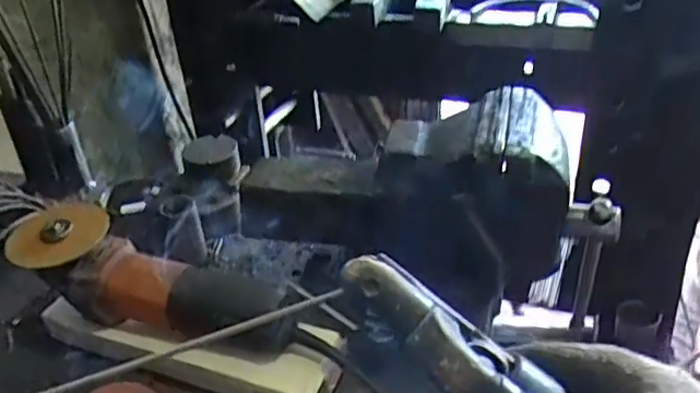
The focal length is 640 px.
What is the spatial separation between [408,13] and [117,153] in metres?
0.756

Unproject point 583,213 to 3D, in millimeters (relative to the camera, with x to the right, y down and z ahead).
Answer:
(226, 16, 623)

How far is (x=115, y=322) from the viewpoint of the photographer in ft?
2.035

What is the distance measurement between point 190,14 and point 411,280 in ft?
3.847

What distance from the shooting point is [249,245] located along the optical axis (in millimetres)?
769

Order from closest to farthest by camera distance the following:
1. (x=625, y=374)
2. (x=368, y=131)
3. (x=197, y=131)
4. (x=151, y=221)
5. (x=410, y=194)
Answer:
(x=625, y=374)
(x=410, y=194)
(x=151, y=221)
(x=197, y=131)
(x=368, y=131)

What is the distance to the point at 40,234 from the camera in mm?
607

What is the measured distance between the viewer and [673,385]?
1.129ft

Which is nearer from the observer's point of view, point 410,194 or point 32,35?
point 410,194

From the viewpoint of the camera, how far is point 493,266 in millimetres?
635

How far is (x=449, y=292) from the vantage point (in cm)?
67.3

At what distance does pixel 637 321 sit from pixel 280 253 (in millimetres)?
961

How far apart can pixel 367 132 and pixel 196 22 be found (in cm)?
71.7

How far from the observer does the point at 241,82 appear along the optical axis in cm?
139.9

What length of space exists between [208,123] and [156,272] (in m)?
1.033

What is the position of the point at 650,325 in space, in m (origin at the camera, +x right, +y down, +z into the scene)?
(0.641, 0.276, 1.373)

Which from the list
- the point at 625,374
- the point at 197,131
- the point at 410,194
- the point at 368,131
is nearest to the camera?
the point at 625,374

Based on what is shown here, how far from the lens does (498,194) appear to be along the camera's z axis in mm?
566

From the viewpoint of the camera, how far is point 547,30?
109.6 centimetres

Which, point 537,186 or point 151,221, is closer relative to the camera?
point 537,186

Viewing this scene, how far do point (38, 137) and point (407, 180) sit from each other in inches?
21.22

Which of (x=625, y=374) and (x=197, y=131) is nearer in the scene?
(x=625, y=374)

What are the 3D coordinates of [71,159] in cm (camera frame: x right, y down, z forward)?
(-38.4, -5.0, 88.7)
